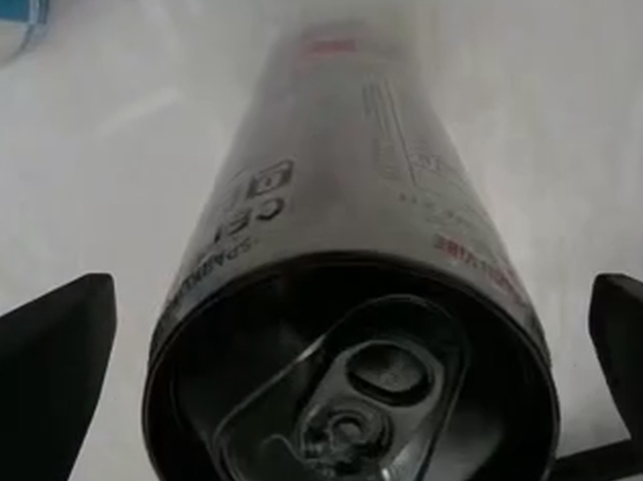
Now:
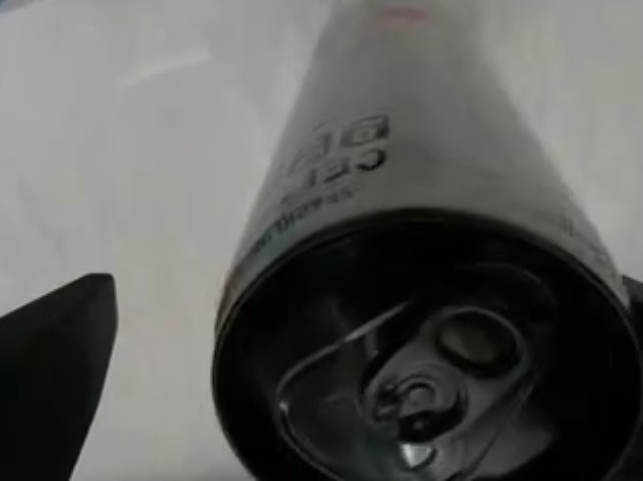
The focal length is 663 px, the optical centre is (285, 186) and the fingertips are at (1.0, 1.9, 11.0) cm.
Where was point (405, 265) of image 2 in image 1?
[317, 302]
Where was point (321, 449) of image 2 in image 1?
out of view
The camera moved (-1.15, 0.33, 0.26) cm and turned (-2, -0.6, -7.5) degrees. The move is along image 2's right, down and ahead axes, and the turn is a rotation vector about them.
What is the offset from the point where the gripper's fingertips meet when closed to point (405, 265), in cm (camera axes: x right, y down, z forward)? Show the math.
Same point in image 1: (317, 302)
Lens distortion: small
Without the rotation = (317, 302) rotated by (2, 0.6, 7.5) degrees = (310, 282)
Disparity in x = 310 - 405 = -95 px
Pixels from centre = 310 - 285 = 25 px
Depth = (focal length × move right - pixels from centre × move ahead) / disparity = (663 × (-1.15) - 25 × 0.26) / (-95) = (-762.45 - 6.5) / (-95) = -768.95 / (-95) = 8.1 cm
Right of the camera = (x - centre x) × depth / focal length = (405 - 285) × 8.1 / 663 = 1.5 cm
Down from the camera = (y - centre y) × depth / focal length = (265 - 186) × 8.1 / 663 = 1.0 cm
From the fingertips = (right, down, depth) - fingertips = (1.5, 1.0, 8.1) - (1.0, 1.9, 11.0) = (0.5, -0.9, -2.9) cm
Between the fingers? no
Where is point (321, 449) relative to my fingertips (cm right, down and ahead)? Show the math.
Same point in image 1: out of view, so can't triangulate
Estimated depth ≈ 9.1 cm
Right of the camera = (x - centre x) × depth / focal length = (321 - 285) × 9.1 / 663 = 0.5 cm
Down from the camera = (y - centre y) × depth / focal length = (449 - 186) × 9.1 / 663 = 3.6 cm
From the fingertips = (right, down, depth) - fingertips = (0.5, 3.6, 9.1) - (1.0, 1.9, 11.0) = (-0.5, 1.7, -1.9) cm
Between the fingers? yes
